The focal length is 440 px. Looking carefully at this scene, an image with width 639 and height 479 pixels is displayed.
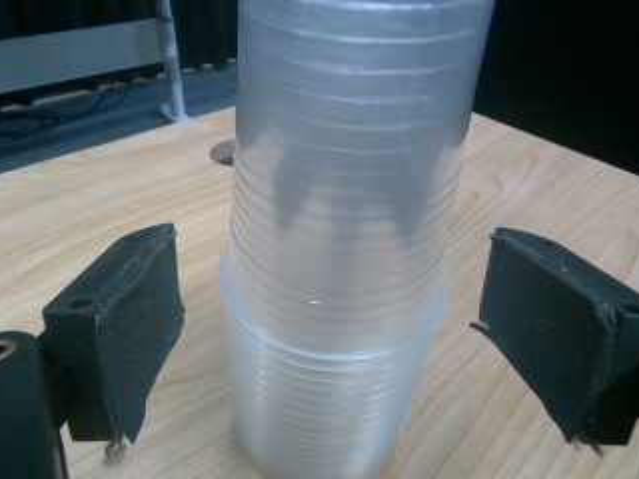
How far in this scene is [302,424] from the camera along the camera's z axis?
0.135 meters

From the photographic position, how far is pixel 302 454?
14.8 centimetres

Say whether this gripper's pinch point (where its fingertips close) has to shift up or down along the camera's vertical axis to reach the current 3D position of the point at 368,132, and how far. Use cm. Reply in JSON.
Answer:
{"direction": "up", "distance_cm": 2.9}

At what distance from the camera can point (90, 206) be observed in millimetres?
303

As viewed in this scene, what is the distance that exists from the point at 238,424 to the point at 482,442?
0.347ft

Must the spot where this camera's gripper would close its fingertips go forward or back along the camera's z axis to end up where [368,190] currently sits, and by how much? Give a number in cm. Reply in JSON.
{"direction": "back", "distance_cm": 2.1}

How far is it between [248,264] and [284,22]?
0.189ft

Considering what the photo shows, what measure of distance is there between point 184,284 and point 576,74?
0.883m

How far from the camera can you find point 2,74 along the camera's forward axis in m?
1.269

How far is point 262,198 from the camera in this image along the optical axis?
99mm

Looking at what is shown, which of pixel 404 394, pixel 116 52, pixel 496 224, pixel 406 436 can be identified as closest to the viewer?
pixel 404 394

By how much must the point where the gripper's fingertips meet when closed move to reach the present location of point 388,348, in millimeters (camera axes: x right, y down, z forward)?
(16, 21, 1)

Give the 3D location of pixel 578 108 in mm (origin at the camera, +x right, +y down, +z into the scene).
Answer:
(493, -251, 859)

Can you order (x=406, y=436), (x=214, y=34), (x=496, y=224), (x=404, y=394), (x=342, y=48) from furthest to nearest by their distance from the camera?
(x=214, y=34) > (x=496, y=224) > (x=406, y=436) > (x=404, y=394) > (x=342, y=48)

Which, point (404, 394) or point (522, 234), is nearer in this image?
point (522, 234)

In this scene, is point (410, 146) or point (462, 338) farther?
point (462, 338)

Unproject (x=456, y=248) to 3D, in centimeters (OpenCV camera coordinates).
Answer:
(9.0, 0.6, 29.5)

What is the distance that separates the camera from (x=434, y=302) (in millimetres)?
121

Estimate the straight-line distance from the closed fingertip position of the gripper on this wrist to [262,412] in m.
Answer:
0.059

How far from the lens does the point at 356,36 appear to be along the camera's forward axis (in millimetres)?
77

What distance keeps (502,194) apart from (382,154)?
0.965 ft

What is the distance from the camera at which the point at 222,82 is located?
83.68 inches

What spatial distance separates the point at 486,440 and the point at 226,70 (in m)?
2.358

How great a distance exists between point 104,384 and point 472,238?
0.907 ft

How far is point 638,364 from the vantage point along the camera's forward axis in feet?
0.236

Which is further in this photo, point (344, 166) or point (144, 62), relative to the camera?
point (144, 62)

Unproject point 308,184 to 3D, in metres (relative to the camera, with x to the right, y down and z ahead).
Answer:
(-0.003, -0.012, 0.093)
